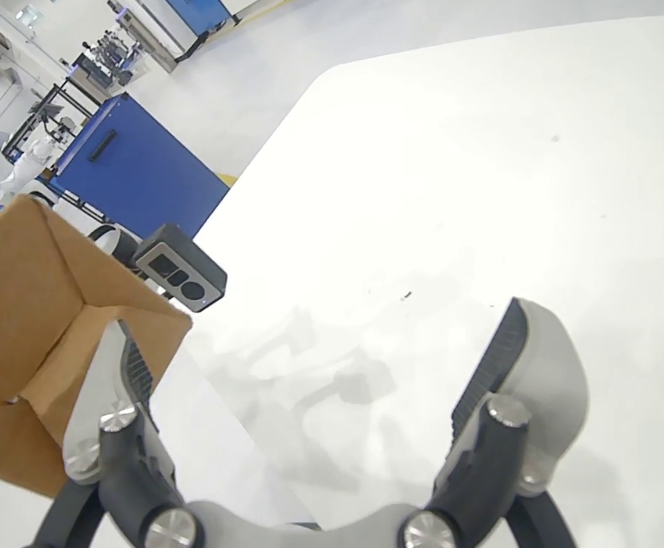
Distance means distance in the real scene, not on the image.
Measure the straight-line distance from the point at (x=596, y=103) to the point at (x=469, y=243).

7.3 in.

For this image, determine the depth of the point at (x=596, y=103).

14.4 in.

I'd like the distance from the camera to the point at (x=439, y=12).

80.0 in.

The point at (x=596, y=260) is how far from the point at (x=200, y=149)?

123.6 in.

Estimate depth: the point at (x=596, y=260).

11.3 in.

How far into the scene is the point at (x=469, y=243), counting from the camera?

13.8 in.

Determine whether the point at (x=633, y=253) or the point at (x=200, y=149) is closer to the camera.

The point at (x=633, y=253).

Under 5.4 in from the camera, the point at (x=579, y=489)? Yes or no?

No.

